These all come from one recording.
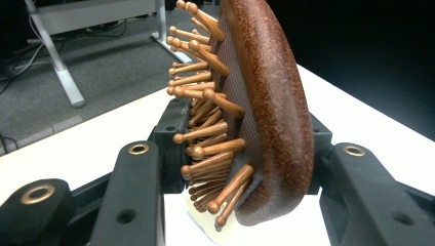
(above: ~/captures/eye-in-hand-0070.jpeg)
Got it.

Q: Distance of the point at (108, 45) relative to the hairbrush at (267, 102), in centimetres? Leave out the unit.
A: 193.3
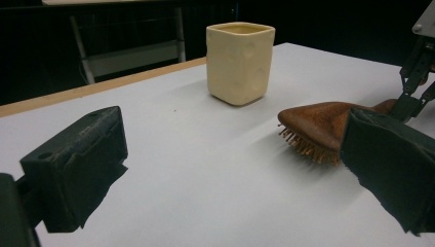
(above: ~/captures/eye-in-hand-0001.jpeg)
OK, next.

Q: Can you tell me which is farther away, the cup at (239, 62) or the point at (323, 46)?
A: point at (323, 46)
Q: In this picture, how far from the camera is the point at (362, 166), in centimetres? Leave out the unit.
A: 7.7
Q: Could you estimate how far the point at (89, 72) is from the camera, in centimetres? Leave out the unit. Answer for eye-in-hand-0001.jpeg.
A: 150.4
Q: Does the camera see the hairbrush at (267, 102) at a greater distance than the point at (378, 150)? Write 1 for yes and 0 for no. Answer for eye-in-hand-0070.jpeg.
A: 0
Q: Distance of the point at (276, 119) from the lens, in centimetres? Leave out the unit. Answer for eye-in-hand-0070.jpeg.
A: 6.5
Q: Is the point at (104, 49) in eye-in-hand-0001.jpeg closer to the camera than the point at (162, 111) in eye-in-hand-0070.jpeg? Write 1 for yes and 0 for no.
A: 0
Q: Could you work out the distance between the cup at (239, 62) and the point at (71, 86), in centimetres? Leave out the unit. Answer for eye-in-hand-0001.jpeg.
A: 160.2
